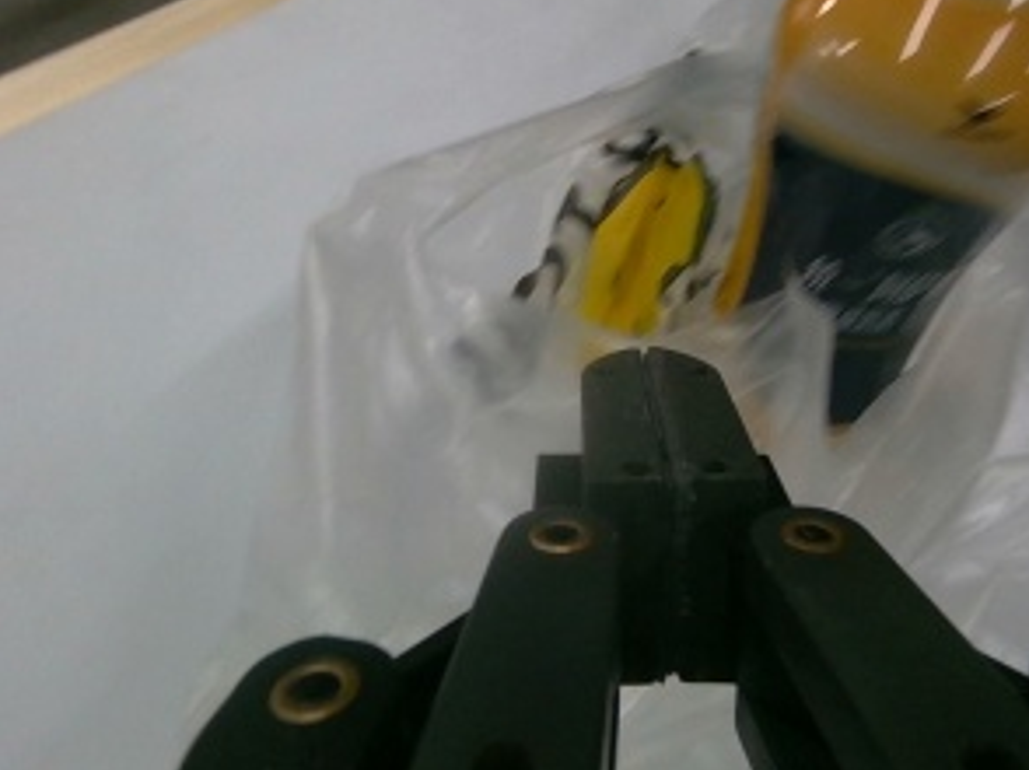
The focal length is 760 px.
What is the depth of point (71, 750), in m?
0.173
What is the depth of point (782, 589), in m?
0.064
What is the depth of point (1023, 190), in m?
0.139
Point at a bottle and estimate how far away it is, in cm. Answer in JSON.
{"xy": [932, 85], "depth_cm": 12.4}
